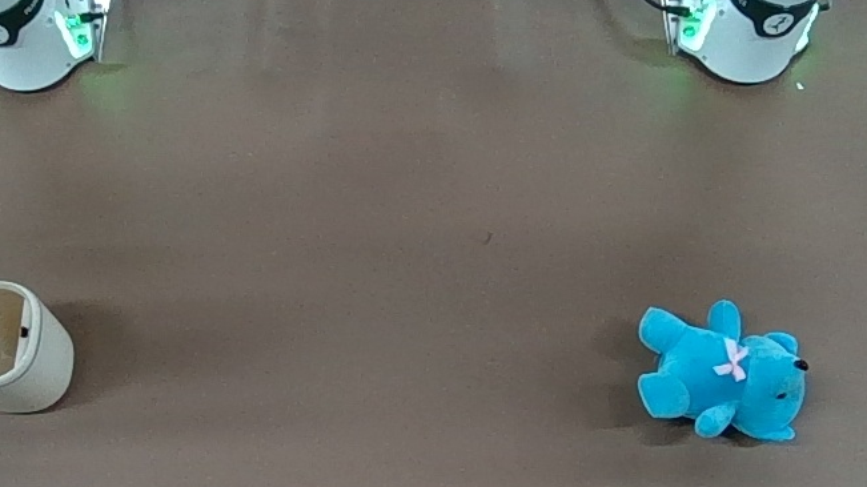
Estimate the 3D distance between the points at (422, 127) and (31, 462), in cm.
69.0
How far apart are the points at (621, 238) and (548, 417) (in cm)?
27.6
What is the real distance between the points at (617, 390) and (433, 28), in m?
0.61
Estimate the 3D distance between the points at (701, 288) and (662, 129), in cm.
25.2
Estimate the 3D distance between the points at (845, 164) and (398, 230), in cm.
63.1
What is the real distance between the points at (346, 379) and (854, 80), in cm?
86.4
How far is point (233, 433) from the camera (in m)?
1.10
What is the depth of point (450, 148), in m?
1.24
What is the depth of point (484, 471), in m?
1.08
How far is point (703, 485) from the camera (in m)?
1.06
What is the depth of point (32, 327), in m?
1.01
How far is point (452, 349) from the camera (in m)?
1.14
